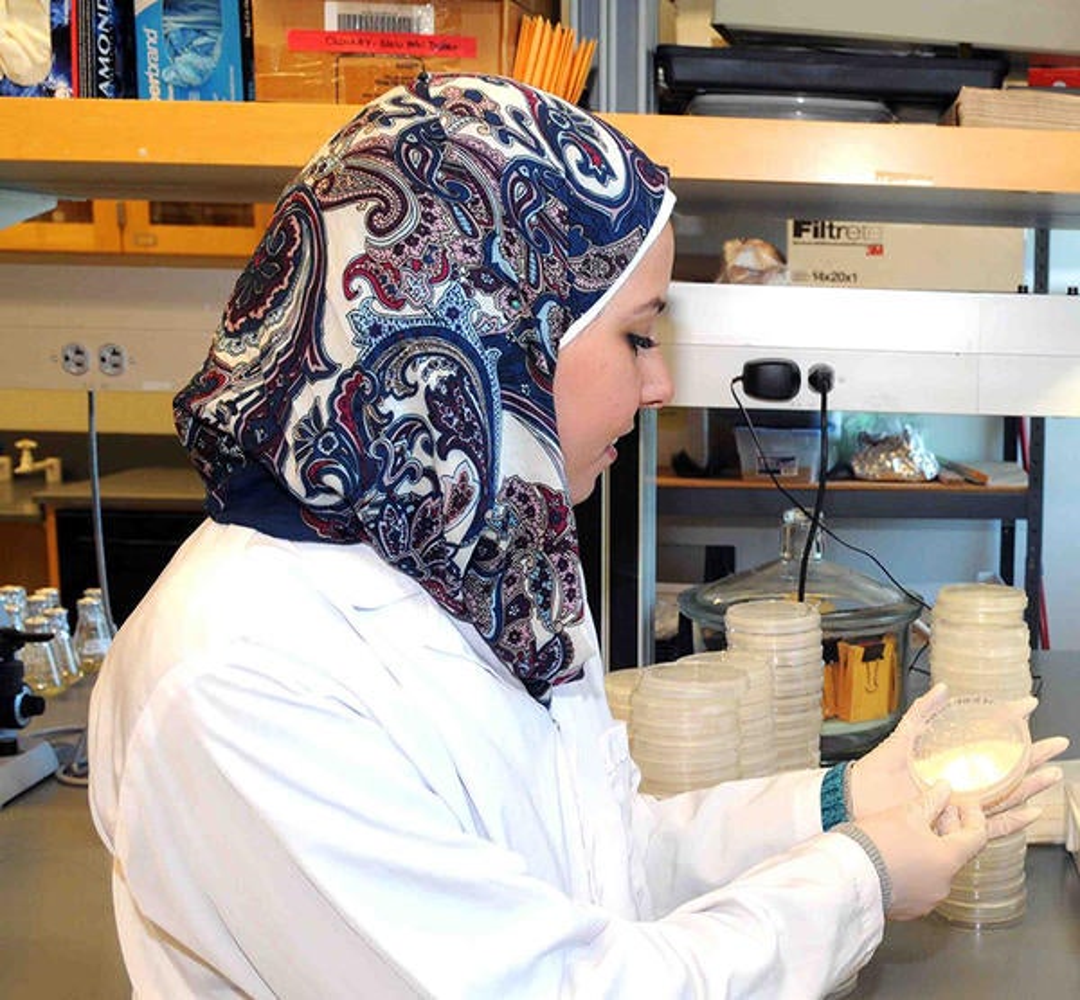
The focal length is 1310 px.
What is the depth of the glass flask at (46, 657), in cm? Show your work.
Edges: (33, 617), (50, 697)
Physical size ≈ 12.4 cm
Size in pixels = √((50 - 33)² + (697 - 617)²) = 82 px
Distance = focal length × physical size / size in pixels = 1310 × 12.4 / 82 = 198.1 cm
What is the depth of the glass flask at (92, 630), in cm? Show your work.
Edges: (91, 596), (91, 672)
Physical size ≈ 12.2 cm
Size in pixels = 672 - 596 = 76 px
Distance = focal length × physical size / size in pixels = 1310 × 12.2 / 76 = 210.3 cm
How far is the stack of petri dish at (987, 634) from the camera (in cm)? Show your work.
Edges: (980, 583), (980, 697)
Physical size ≈ 12.5 cm
Size in pixels = 697 - 583 = 114 px
Distance = focal length × physical size / size in pixels = 1310 × 12.5 / 114 = 143.6 cm
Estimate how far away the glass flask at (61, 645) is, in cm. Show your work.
Edges: (53, 607), (76, 680)
Physical size ≈ 11.9 cm
Size in pixels = √((76 - 53)² + (680 - 607)²) = 77 px
Distance = focal length × physical size / size in pixels = 1310 × 11.9 / 77 = 202.5 cm
